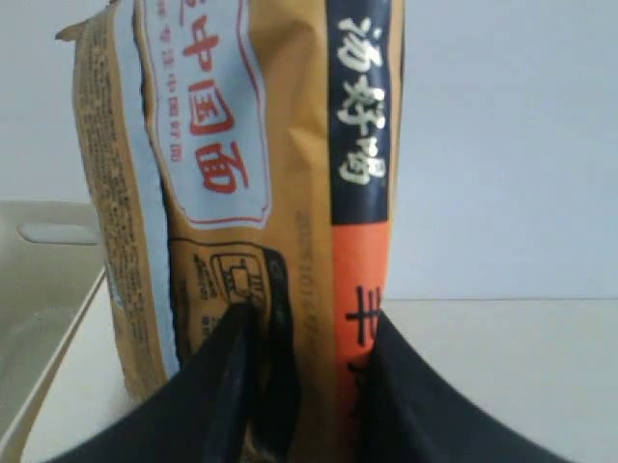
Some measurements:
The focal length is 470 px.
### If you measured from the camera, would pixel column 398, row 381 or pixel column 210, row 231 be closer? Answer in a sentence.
Pixel column 398, row 381 is nearer the lens.

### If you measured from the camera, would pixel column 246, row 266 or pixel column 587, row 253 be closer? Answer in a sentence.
Pixel column 246, row 266 is nearer the lens.

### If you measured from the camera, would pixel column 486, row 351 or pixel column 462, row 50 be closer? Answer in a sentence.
Pixel column 462, row 50 is nearer the lens.

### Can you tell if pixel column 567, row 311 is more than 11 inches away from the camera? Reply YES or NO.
YES

